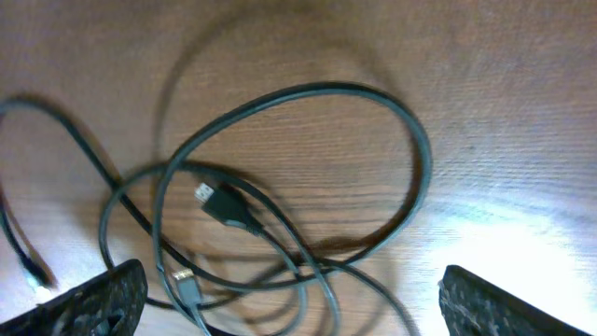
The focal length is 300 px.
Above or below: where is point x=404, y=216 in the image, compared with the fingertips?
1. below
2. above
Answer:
2.
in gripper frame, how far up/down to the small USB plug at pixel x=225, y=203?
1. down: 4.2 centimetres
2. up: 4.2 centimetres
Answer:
1.
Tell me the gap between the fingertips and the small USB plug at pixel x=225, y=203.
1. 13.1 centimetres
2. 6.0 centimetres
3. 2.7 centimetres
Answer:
1.
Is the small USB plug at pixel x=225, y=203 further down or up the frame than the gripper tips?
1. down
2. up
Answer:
2.
